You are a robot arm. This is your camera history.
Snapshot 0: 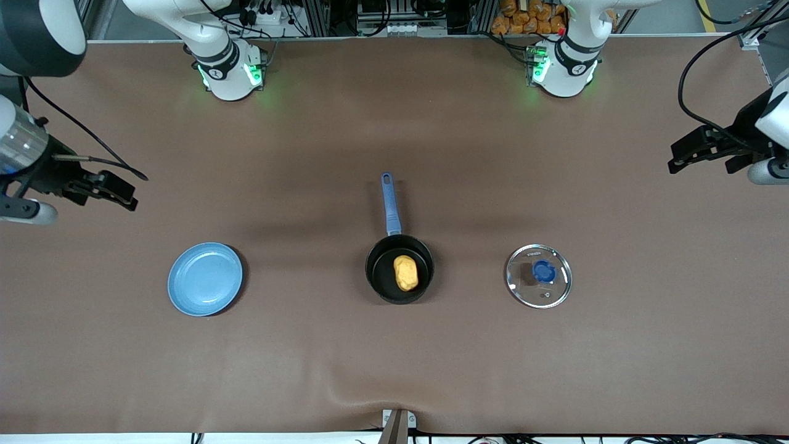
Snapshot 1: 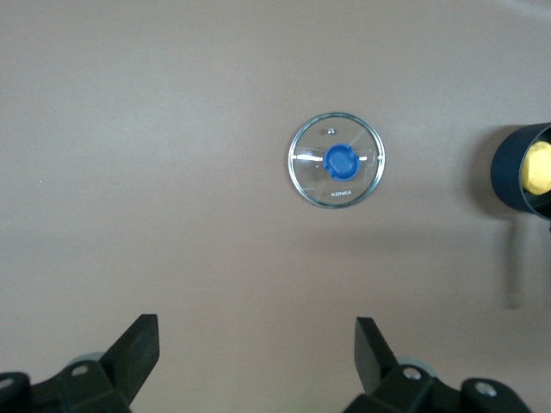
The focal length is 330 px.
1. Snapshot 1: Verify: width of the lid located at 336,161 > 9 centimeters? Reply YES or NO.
YES
